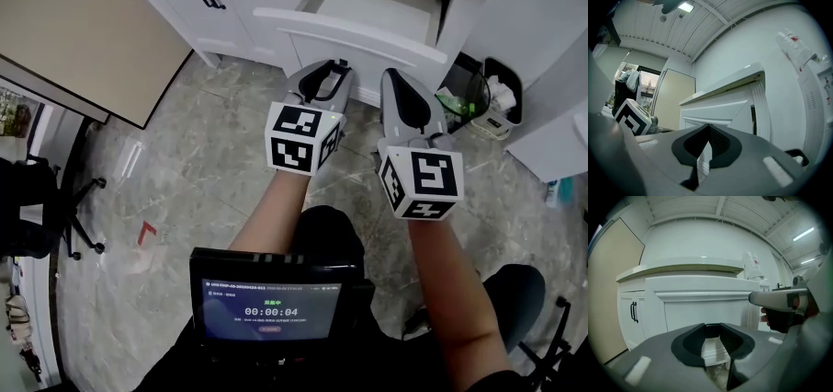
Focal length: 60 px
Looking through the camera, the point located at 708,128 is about 99 millimetres away.
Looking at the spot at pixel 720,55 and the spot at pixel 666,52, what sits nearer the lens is the spot at pixel 720,55.
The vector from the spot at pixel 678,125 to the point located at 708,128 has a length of 1245 millimetres.
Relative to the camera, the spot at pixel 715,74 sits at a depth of 1124 millimetres.
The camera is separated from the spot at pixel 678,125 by 1023 millimetres.
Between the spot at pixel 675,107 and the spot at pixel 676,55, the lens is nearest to the spot at pixel 675,107.
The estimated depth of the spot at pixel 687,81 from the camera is 1631 millimetres.
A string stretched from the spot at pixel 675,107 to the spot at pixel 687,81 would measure 855 millimetres.
